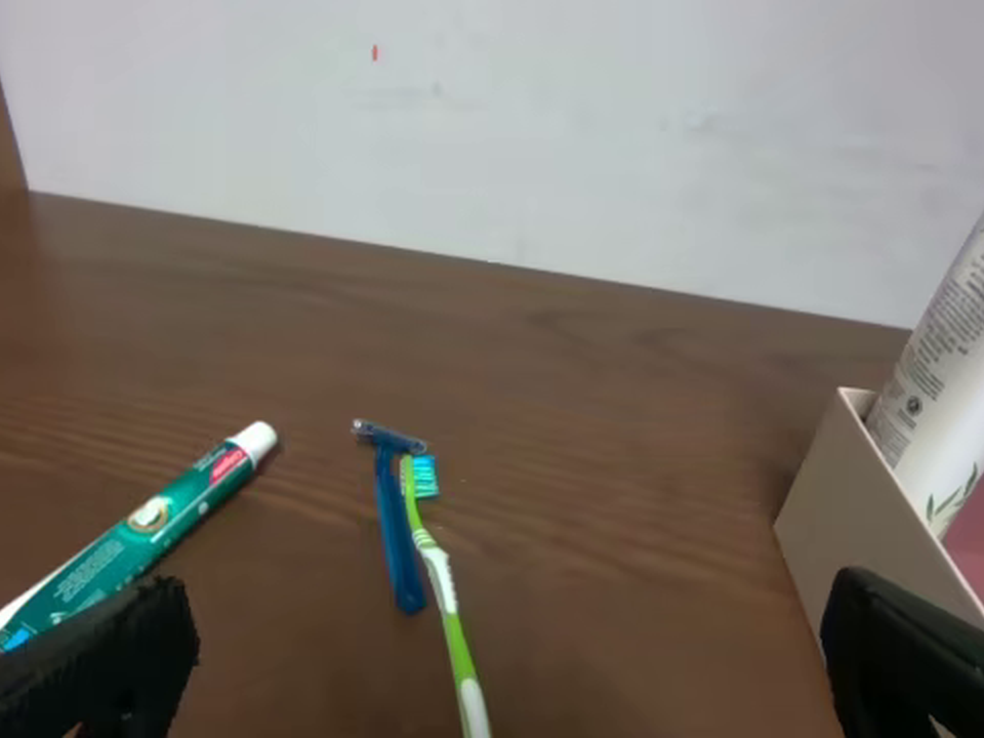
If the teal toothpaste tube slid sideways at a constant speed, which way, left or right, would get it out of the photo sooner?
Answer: left
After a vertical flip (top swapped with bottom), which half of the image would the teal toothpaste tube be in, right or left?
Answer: left
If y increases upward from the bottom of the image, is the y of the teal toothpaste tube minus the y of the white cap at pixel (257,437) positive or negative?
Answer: negative
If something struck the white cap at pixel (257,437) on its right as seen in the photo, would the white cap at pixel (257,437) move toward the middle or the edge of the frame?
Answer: the edge
